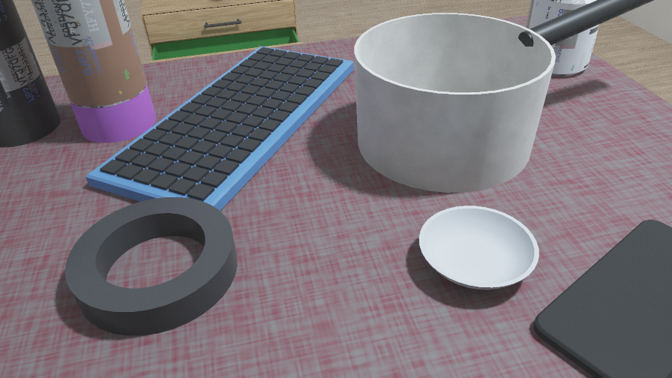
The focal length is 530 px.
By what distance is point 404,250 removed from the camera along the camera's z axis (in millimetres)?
405

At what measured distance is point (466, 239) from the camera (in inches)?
15.97

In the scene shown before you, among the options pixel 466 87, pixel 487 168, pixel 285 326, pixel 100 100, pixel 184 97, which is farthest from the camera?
pixel 184 97

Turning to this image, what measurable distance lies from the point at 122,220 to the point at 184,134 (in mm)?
135

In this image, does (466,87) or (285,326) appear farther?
(466,87)

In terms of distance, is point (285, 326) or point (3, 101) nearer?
point (285, 326)

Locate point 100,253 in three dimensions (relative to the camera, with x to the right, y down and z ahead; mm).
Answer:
(-169, 47, 385)

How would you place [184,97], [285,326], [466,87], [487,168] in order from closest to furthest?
[285,326] < [487,168] < [466,87] < [184,97]

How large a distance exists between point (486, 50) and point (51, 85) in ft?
1.664

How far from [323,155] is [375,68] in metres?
0.104

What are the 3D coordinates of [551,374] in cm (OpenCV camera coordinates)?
(12.8, 11.1, 31.8)

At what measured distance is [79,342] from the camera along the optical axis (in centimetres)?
34.8

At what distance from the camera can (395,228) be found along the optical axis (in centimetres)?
42.4

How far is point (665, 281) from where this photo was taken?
0.361 meters

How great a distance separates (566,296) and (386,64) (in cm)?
28.9

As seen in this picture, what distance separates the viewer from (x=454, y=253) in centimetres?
39.4

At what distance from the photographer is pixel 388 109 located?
1.420 feet

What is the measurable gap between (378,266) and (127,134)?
304mm

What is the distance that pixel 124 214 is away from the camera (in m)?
0.411

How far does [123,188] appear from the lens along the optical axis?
0.458m

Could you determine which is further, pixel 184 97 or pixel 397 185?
pixel 184 97

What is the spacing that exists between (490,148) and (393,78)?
162 mm

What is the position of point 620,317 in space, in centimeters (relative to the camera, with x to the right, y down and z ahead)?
(18.1, 8.2, 33.9)
